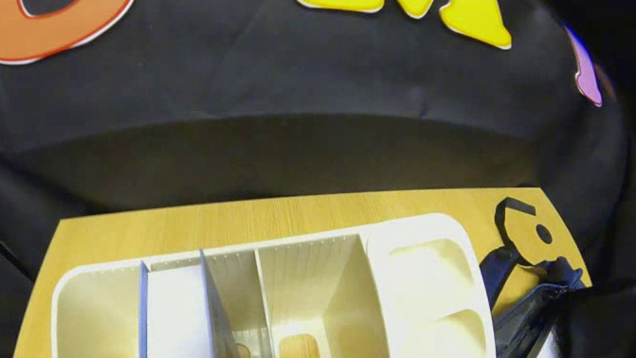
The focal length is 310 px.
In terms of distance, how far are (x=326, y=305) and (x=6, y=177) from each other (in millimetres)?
587

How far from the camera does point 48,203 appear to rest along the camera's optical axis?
1.294 feet

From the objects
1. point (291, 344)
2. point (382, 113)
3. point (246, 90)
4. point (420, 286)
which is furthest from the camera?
point (382, 113)

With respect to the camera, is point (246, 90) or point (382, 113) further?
point (382, 113)

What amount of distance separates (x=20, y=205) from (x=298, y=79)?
0.569m

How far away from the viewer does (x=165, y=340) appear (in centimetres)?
9.2

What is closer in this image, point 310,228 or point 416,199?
point 310,228

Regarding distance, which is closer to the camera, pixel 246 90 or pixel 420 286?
pixel 420 286

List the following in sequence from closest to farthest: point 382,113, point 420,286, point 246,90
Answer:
point 420,286
point 246,90
point 382,113

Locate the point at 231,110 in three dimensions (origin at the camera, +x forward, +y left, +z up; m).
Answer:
(0.369, 0.103, 0.103)

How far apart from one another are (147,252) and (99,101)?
0.257m

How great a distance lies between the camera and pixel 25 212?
381mm

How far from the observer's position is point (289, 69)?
0.359 m

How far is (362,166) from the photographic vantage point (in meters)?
0.476

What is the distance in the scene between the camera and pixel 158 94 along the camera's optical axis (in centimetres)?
32.9

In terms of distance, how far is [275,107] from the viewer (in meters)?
0.381

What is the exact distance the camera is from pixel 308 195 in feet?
1.646

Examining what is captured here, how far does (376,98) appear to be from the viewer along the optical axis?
1.321 ft

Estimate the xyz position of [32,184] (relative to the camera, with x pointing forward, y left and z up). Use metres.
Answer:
(0.354, 0.486, 0.023)

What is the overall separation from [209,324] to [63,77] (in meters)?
0.387

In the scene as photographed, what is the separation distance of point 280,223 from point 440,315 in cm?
30.0

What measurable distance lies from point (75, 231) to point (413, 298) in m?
0.505

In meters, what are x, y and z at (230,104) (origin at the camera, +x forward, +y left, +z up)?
(0.364, 0.102, 0.110)
